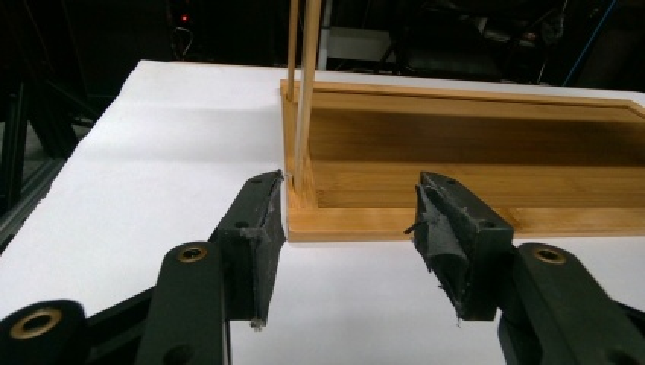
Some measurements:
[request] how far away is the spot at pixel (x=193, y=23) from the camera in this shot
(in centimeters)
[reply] 163.4 centimeters
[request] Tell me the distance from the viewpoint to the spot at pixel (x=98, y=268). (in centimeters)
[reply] 17.7 centimeters
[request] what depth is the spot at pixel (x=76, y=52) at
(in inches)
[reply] 45.5 inches
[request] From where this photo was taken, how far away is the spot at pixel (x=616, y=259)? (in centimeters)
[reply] 22.2 centimeters
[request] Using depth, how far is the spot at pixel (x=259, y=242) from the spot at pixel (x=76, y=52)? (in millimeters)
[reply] 1456 millimeters
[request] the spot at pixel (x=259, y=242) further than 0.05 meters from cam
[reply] yes
